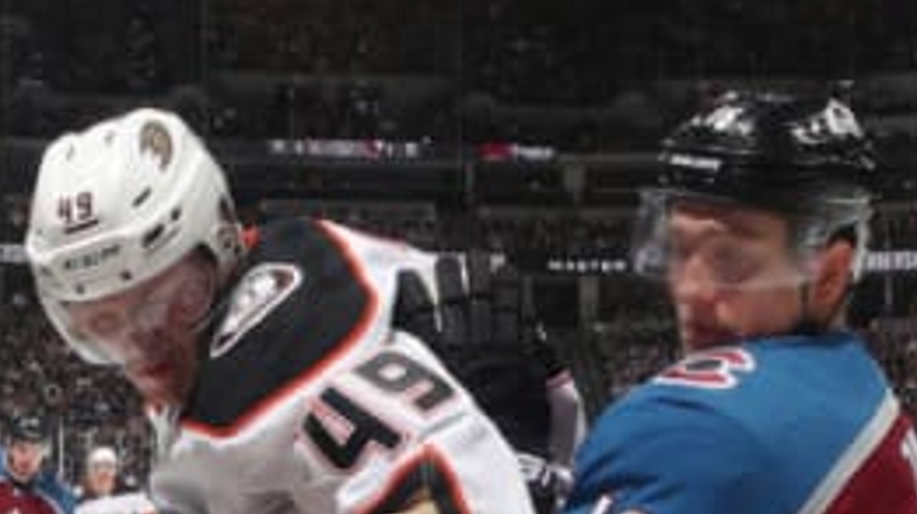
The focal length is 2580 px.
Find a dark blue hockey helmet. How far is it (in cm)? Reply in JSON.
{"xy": [768, 169], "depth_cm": 255.7}
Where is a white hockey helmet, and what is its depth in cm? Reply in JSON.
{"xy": [124, 211], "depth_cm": 298.9}
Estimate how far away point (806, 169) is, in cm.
255.2
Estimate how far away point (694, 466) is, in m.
2.45
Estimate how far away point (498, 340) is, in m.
3.13
